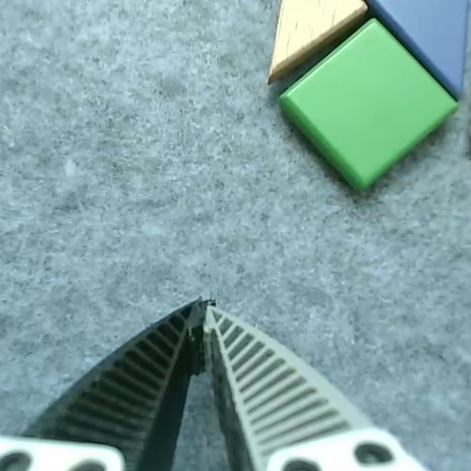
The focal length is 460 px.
Q: Which side edge of the image is the blue triangle at (428, 25) not nearer to than the tan triangle at (309, 22), left or right?
(A) left (B) right
A: A
Q: Name the side of the blue triangle at (428, 25) where the tan triangle at (309, 22) is, right or left.
(A) right (B) left
A: B
Q: To centre the green square by extending the frame, which side should I extend, left or right?
(A) left (B) right
A: B
Q: Does the left half of the photo contain more or less of the green square than the right half?
(A) more (B) less
A: B
